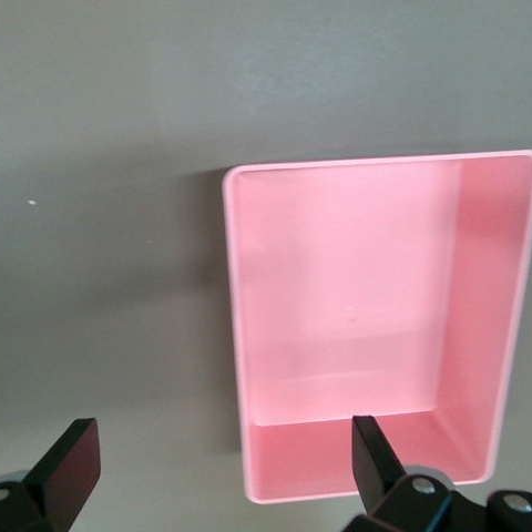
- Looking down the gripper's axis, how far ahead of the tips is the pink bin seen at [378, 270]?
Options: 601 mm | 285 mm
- 285 mm
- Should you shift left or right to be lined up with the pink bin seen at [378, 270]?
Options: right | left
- right
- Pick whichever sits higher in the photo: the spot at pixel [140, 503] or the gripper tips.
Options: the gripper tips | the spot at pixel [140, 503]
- the gripper tips
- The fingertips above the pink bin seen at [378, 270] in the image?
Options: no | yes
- no
